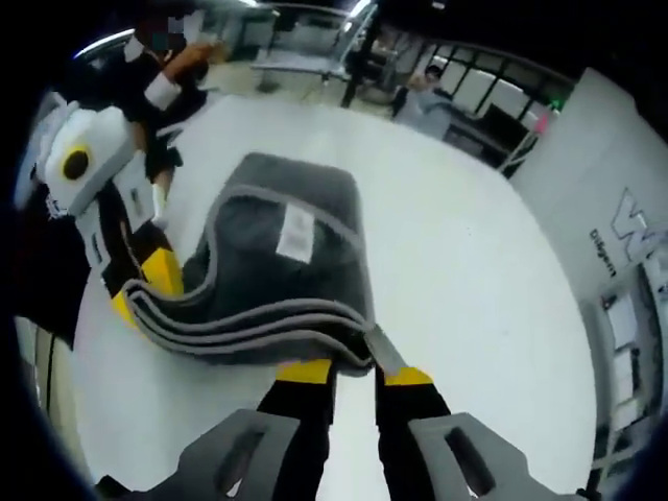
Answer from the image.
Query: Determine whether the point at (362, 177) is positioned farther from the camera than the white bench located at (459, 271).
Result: Yes
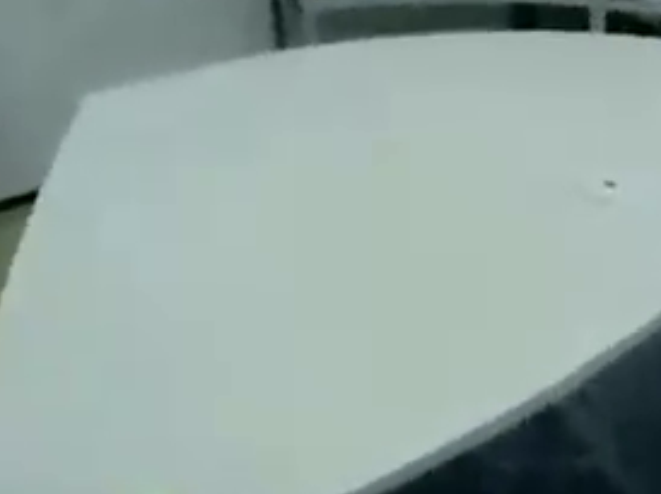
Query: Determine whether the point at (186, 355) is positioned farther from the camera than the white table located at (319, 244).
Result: No
